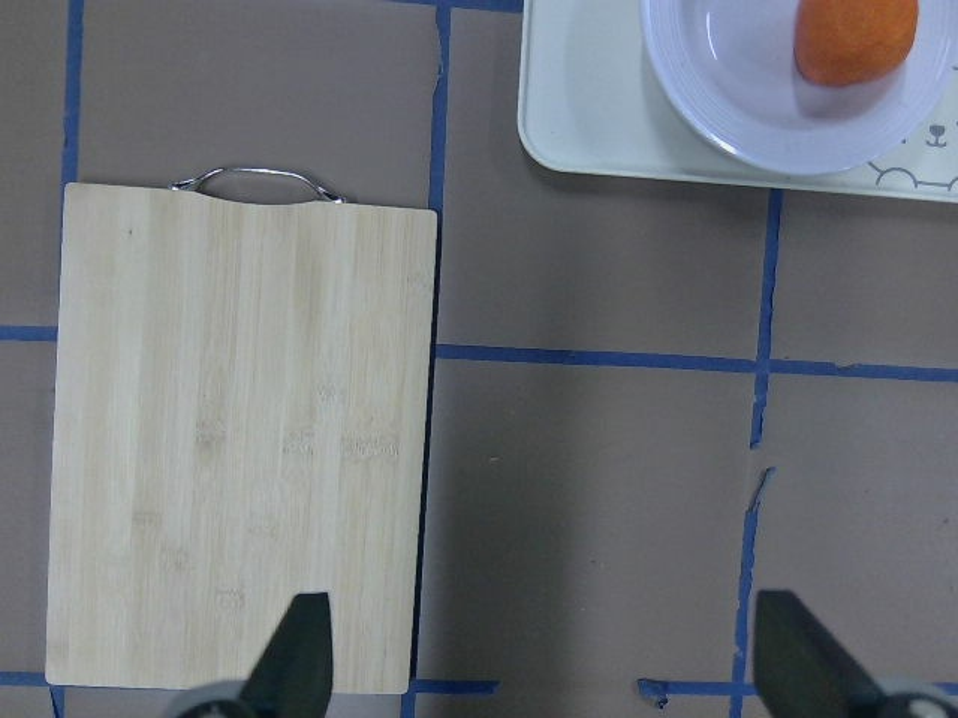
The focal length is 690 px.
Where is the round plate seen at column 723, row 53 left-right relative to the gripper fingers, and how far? Right 15.5 centimetres.
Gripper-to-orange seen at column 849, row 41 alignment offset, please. Right 21.5 centimetres, then up 22.7 centimetres.
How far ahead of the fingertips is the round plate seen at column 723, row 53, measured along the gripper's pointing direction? Approximately 34.7 centimetres.
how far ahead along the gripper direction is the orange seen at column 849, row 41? Approximately 29.2 centimetres.
